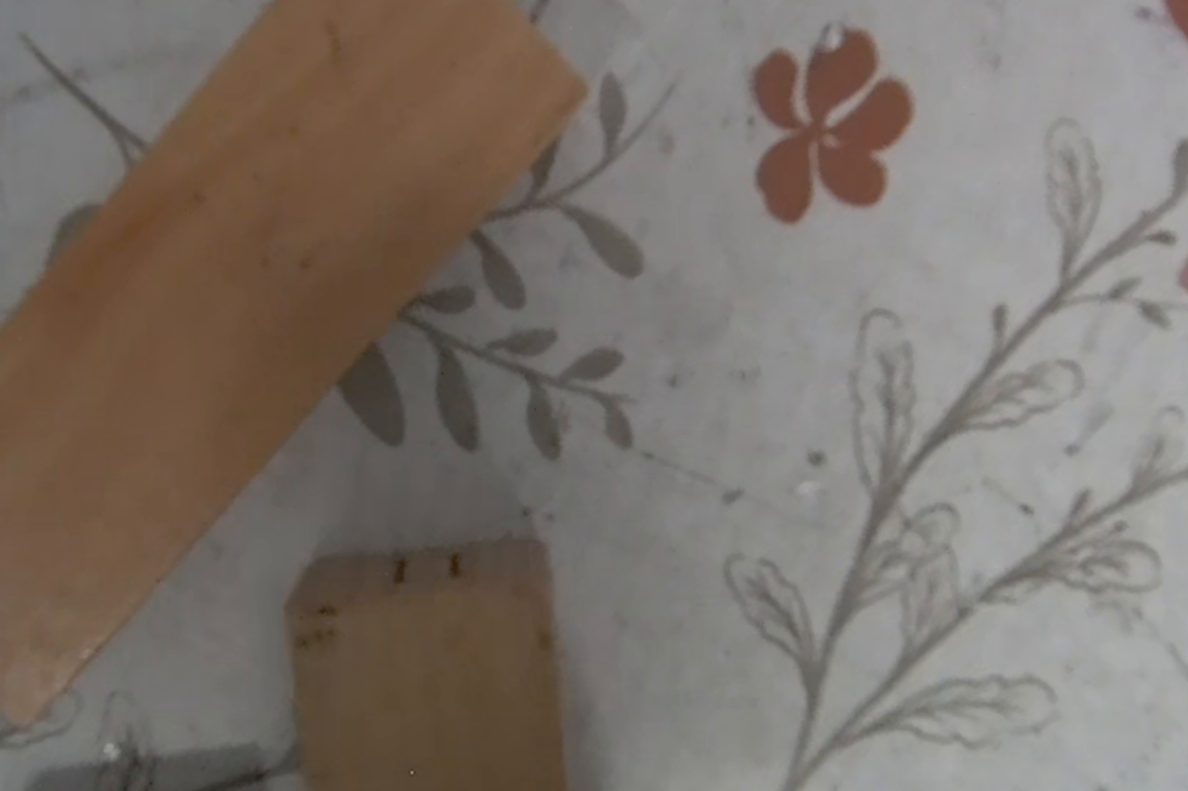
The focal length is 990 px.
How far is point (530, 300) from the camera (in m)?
0.10
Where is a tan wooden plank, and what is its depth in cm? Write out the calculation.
Pixel: (388, 96)
Edge pixels: (100, 209), (318, 399)
Size in pixels = √((318 − 100)² + (399 − 209)²) = 289 px
True size ≈ 2.4 cm
Distance = focal length × true size ÷ size in pixels = 990 × 2.4 ÷ 289 = 8.2 cm
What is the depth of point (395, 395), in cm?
10.0
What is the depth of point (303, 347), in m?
0.09
